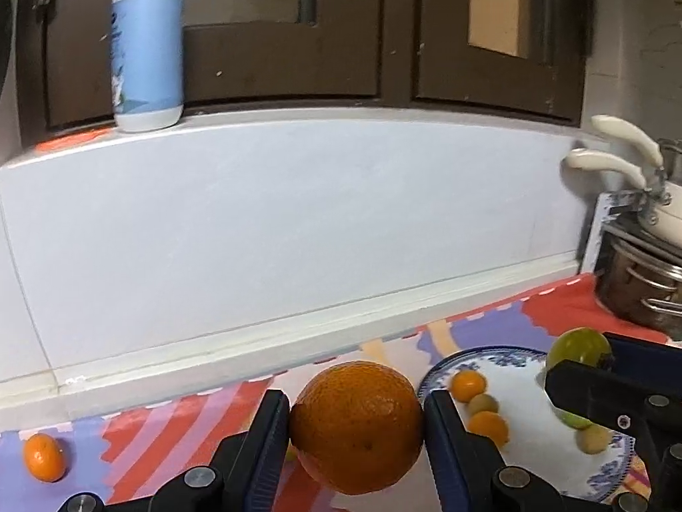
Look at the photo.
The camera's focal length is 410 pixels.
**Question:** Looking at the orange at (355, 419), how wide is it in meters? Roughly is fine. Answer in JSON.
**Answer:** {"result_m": 0.04}

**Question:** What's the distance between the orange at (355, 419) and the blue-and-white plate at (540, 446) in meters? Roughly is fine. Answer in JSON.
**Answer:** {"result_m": 0.29}

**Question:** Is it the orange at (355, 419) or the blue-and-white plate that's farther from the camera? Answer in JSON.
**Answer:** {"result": "blue-and-white plate"}

